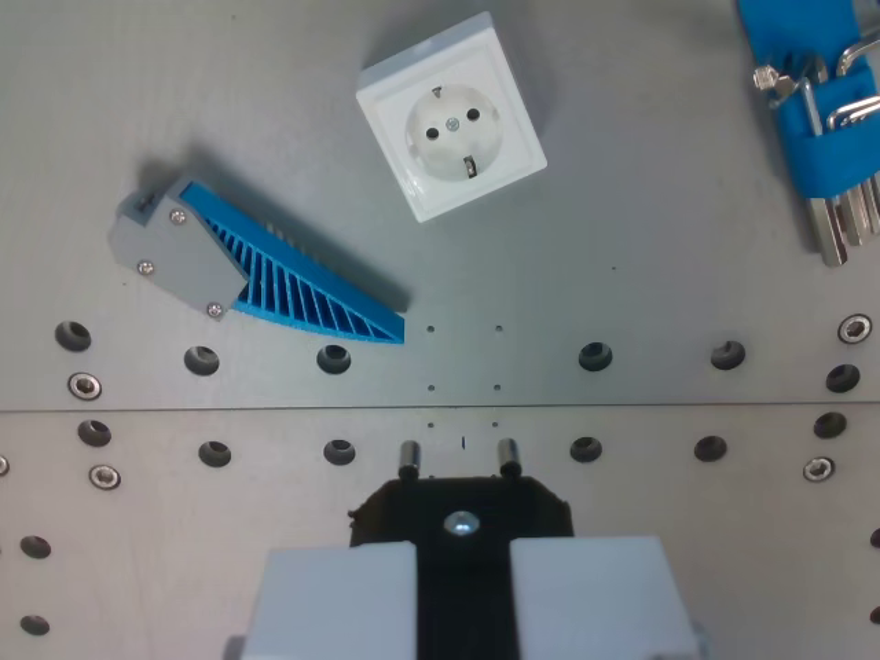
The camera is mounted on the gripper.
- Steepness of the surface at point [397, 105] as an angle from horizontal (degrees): 5
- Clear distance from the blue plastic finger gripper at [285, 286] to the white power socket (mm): 60
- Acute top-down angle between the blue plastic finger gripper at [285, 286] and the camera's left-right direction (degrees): 37
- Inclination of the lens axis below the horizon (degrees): 62
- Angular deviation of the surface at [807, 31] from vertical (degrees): 83
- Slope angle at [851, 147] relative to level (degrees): 8
